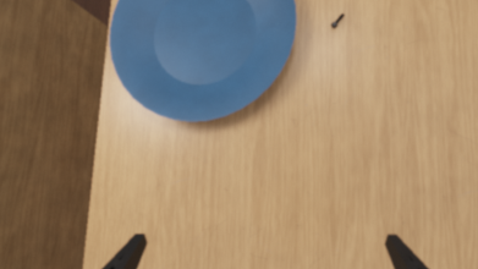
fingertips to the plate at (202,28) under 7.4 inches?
nope
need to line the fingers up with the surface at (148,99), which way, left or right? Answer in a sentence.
The surface at (148,99) is positioned to the gripper's left.
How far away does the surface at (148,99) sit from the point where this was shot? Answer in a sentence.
Relative to the camera, the surface at (148,99) sits at a depth of 14 inches.
